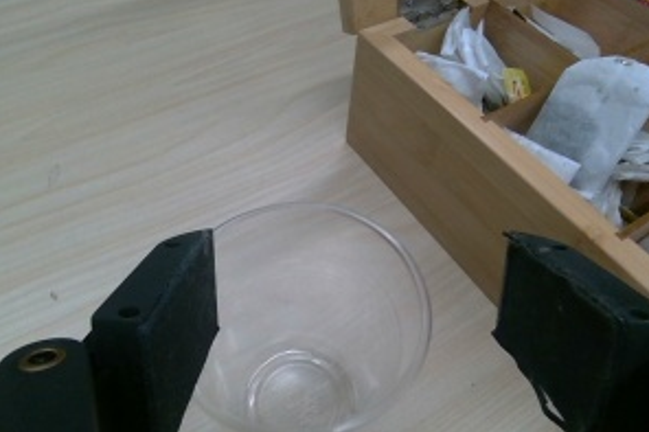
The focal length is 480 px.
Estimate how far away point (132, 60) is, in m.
0.334
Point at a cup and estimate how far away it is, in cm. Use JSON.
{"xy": [319, 351], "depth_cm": 21.9}
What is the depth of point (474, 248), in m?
0.226
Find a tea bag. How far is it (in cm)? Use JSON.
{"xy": [595, 110], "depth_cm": 19.1}
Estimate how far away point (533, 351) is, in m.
0.088
